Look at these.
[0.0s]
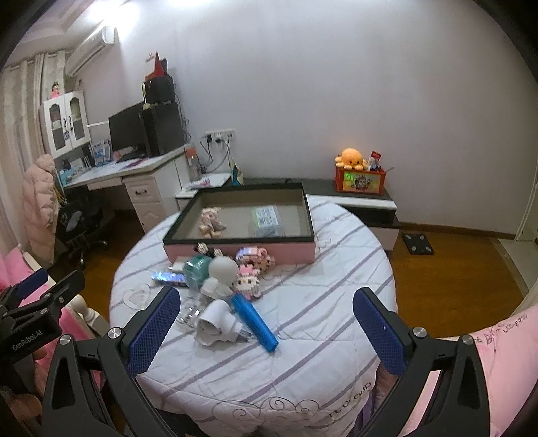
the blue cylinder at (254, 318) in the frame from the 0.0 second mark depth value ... 257 millimetres.
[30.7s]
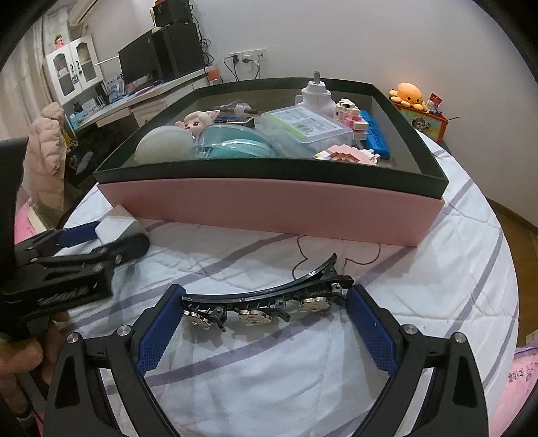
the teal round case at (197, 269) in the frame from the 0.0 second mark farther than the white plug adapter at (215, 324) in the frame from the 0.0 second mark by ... 87 millimetres.
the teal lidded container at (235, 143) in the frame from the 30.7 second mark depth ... 139 millimetres.
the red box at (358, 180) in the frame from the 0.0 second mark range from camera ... 1198 millimetres.
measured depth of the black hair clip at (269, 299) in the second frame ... 99 millimetres.
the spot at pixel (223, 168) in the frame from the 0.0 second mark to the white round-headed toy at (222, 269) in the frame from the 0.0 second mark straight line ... 1407 millimetres.
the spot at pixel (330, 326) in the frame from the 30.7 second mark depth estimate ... 100 millimetres.
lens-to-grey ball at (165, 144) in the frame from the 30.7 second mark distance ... 124 millimetres.
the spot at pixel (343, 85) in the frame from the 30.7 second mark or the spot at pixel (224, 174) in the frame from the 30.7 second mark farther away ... The spot at pixel (343, 85) in the frame from the 30.7 second mark.
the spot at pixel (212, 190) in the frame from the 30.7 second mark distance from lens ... 126 millimetres.
